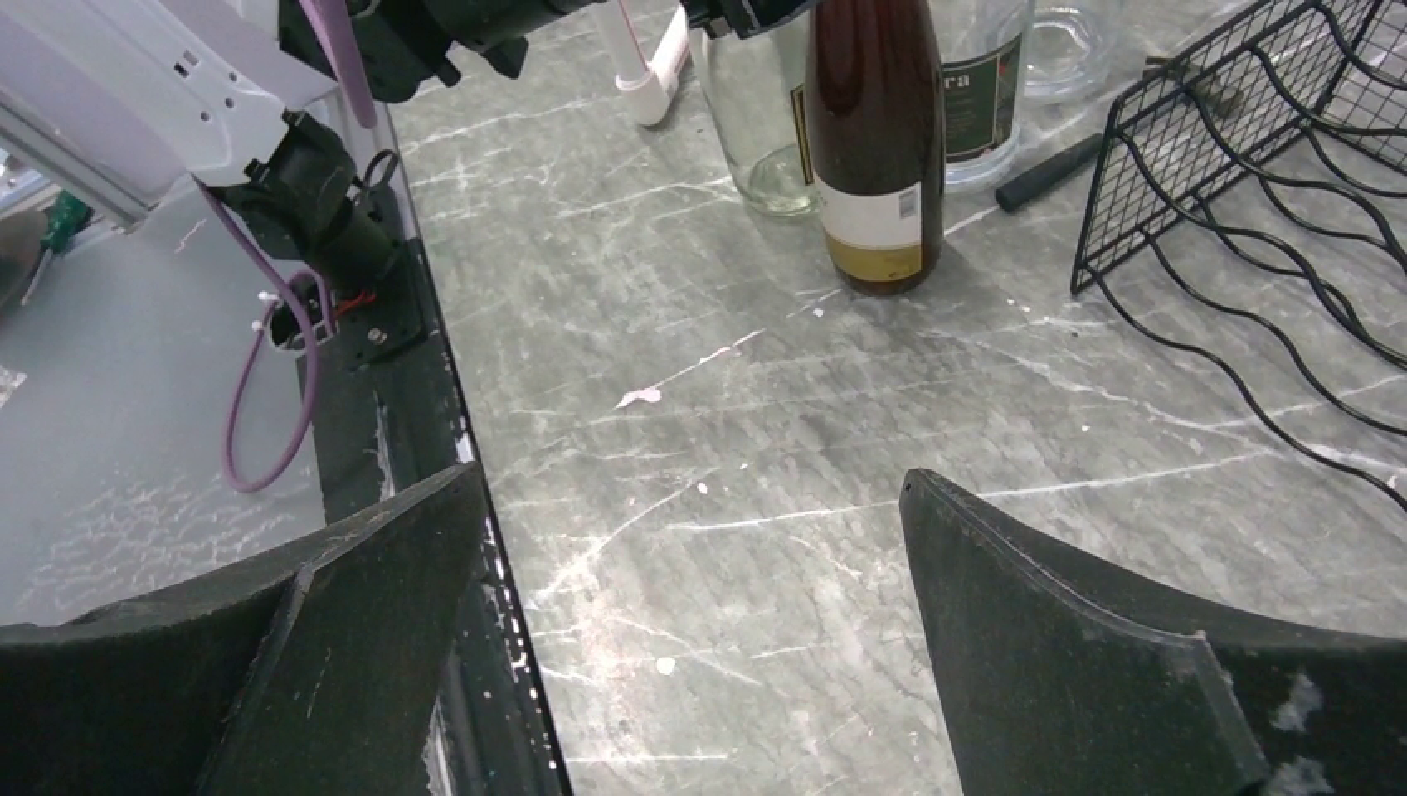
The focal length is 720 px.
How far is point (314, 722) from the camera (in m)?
0.09
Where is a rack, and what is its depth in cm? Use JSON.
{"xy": [1260, 184], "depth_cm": 44.6}
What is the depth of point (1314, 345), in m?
0.39
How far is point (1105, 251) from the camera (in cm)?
42.5
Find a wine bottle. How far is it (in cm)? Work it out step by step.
Pixel: (875, 116)
Endpoints: (810, 147), (943, 147)
Apparent size = 943 − 810 = 133 px
Actual size ≈ 7.1 cm
Depth = focal length × actual size ÷ apparent size = 720 × 7.1 ÷ 133 = 38.4 cm
